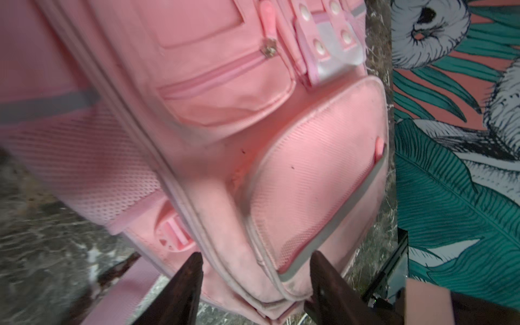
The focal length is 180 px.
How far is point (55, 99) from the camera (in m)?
0.103
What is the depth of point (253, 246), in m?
0.130
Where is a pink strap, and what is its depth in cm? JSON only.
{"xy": [114, 308], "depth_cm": 14.5}
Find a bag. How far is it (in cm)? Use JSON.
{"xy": [246, 69], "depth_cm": 13.0}
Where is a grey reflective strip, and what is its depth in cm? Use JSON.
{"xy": [304, 255], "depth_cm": 15.1}
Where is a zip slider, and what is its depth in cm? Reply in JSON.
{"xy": [268, 11], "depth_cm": 14.0}
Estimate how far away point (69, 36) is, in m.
0.087
